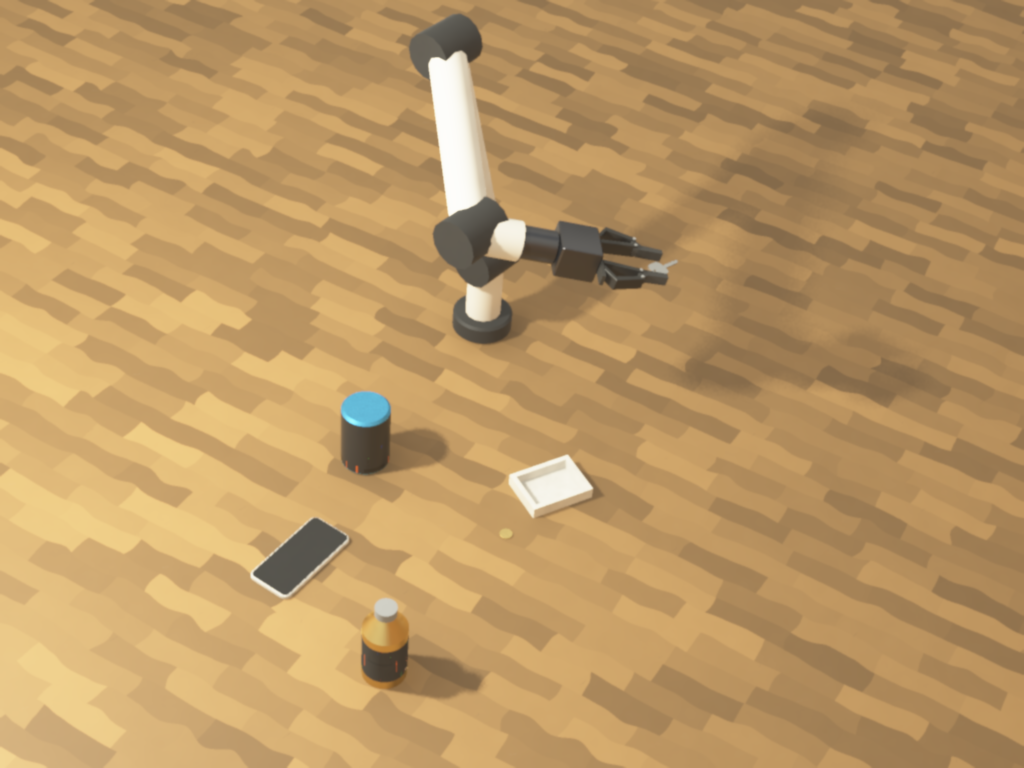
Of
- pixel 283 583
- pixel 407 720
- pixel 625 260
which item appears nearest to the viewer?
pixel 407 720

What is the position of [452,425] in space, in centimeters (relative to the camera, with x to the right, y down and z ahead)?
(-9.3, 6.5, 256.0)

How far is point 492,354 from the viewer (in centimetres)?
268.5

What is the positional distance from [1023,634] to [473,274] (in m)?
0.990

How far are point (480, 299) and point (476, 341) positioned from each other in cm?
7.6

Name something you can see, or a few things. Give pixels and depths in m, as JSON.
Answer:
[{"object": "bottle", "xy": [384, 645], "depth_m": 2.127}, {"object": "can", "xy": [365, 432], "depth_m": 2.404}]

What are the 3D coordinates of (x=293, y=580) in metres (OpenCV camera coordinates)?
(-0.306, 0.276, 2.303)

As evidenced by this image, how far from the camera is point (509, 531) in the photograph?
240.7 centimetres

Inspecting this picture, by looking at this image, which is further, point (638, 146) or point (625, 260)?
point (638, 146)

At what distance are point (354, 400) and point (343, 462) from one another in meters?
0.107

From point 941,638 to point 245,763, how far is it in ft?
3.224

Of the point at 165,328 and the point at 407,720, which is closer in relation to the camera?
the point at 407,720

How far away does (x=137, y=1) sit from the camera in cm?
338.6

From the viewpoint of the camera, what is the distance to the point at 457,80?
7.831ft

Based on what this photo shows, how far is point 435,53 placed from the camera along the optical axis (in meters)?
2.405

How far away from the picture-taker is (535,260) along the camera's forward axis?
7.640 ft

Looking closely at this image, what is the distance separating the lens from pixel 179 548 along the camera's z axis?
2.341m

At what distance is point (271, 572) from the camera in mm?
2311
